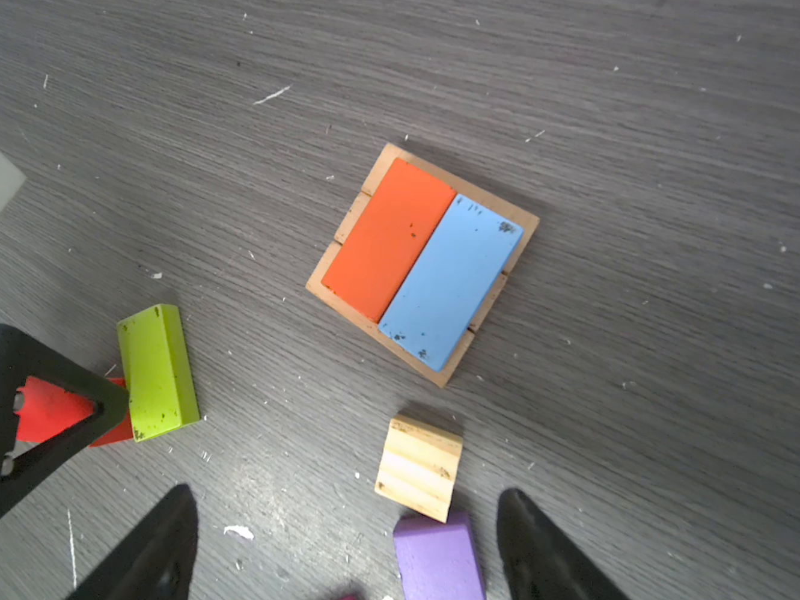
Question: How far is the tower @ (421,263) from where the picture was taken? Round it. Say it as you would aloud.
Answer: Sixteen centimetres

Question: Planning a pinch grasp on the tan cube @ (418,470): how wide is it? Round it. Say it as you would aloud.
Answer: Three centimetres

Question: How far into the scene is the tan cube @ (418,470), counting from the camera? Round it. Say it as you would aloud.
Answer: Sixteen centimetres

